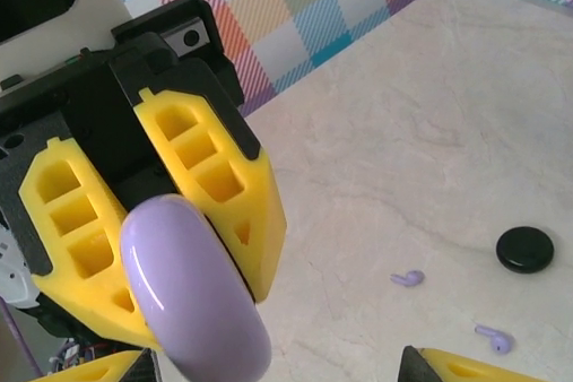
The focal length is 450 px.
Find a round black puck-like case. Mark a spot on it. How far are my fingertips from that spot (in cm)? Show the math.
Where the fingertips would meet: pixel (276, 373), depth ≈ 9.3 cm
Round black puck-like case: pixel (523, 249), depth ≈ 42.2 cm
Forward = object depth − fingertip depth = 42.2 − 9.3 = 32.9 cm
Right of the fingertips ≈ 24.2 cm
Down from the fingertips ≈ 0.6 cm
Distance = √(forward² + right² + down²) = √(32.9² + 24.2² + 0.6²) = 40.8 cm
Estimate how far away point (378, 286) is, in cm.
48.5
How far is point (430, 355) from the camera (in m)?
0.084
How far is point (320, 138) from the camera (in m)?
0.669
